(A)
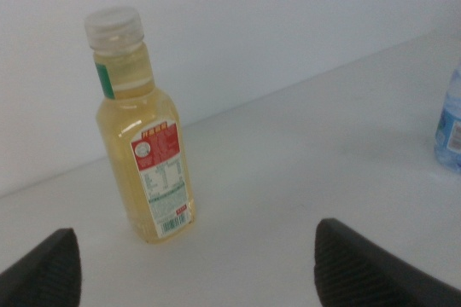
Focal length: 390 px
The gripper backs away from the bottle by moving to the right.
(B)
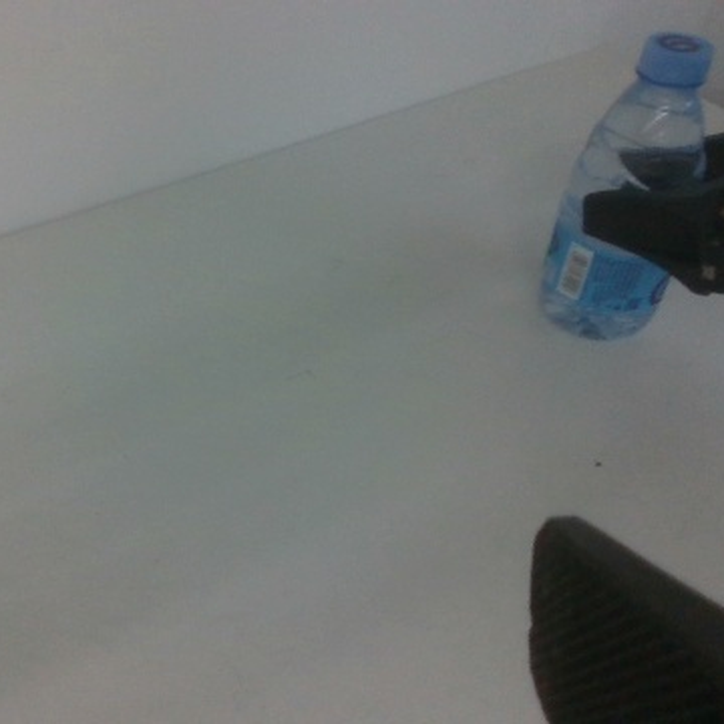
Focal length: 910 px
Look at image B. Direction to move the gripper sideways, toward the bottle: right.
